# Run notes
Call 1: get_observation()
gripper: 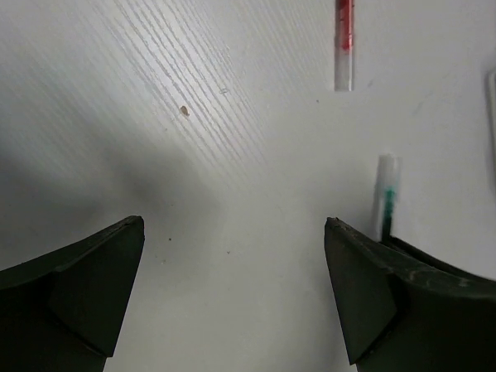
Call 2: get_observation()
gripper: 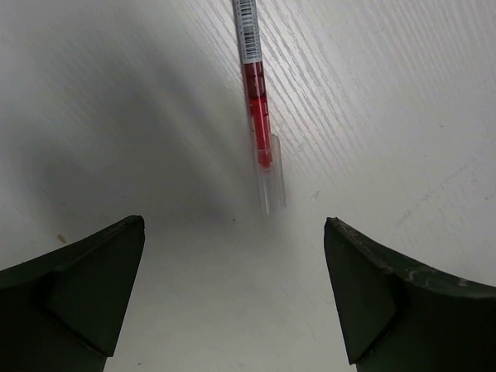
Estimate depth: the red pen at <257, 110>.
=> 16.9 centimeters
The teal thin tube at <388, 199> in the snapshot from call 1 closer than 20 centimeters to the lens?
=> no
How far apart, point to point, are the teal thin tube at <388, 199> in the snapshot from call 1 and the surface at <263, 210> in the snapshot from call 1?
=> 13.6 centimeters
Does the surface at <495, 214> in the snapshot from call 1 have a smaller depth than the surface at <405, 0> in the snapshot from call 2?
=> no
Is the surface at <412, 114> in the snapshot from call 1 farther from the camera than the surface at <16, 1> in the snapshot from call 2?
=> yes
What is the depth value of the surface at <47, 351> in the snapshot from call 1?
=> 7.9 centimeters
